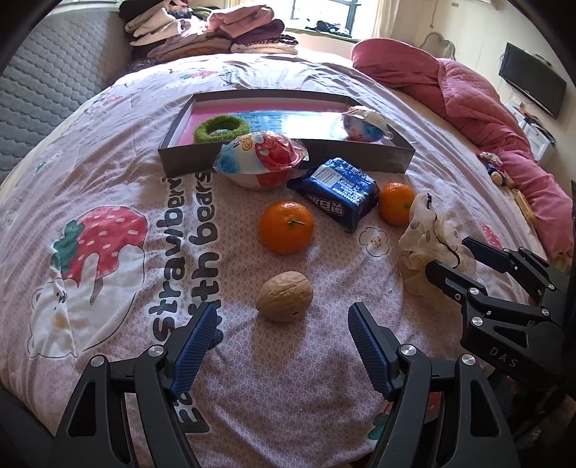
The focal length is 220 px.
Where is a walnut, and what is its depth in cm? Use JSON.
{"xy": [284, 296], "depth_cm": 12.0}
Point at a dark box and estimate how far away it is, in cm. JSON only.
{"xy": [360, 158], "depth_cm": 23.1}
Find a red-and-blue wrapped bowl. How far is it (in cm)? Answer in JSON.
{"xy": [259, 158], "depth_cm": 15.7}
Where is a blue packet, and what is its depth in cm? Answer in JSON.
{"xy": [338, 191], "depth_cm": 17.5}
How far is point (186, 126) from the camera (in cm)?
27.3
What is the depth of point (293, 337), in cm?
12.7
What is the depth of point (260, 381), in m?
0.111
